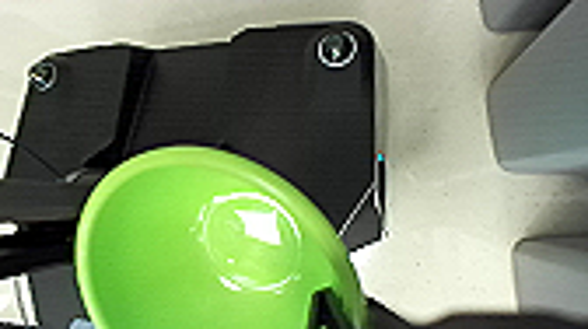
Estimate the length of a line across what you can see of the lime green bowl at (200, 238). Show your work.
True span ≈ 11.5 cm
Edge pixels: (78, 238), (337, 238)
Apparent span = 337 - 78 = 259 px
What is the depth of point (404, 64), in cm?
72.5
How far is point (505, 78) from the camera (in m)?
0.59
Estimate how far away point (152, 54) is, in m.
0.60
